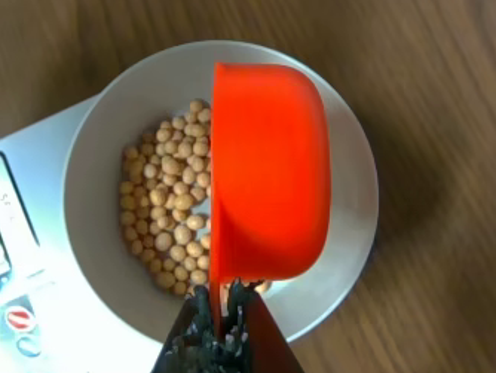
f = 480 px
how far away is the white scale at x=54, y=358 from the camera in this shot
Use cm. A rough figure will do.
approx. 23 cm

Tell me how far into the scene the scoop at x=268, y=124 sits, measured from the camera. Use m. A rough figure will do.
approx. 0.12 m

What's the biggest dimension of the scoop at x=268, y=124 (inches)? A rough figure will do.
approx. 2 in

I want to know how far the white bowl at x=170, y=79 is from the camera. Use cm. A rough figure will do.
approx. 21 cm

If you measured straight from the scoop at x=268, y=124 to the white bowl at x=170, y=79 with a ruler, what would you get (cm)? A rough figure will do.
approx. 10 cm

